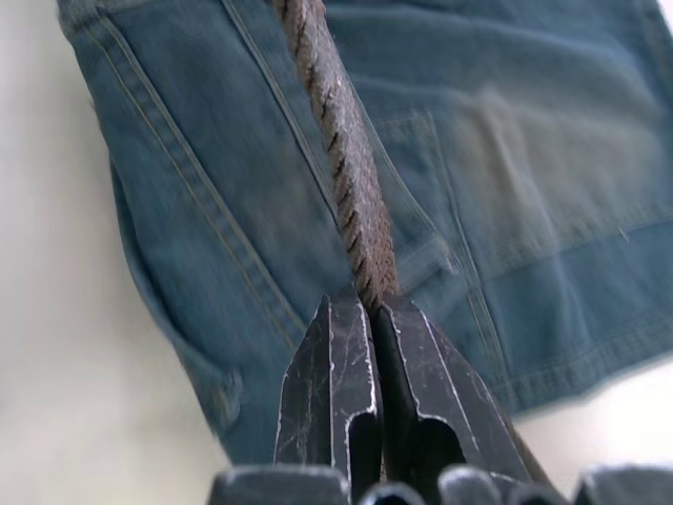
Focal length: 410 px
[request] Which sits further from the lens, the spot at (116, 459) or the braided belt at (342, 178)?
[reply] spot at (116, 459)
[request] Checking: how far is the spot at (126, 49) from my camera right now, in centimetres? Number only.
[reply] 16.9
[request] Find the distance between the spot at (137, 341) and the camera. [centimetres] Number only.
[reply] 16.7
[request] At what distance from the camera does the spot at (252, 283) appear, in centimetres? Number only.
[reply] 16.9
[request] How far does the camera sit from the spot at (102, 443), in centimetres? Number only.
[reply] 15.5
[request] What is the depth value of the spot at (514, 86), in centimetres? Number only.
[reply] 24.8
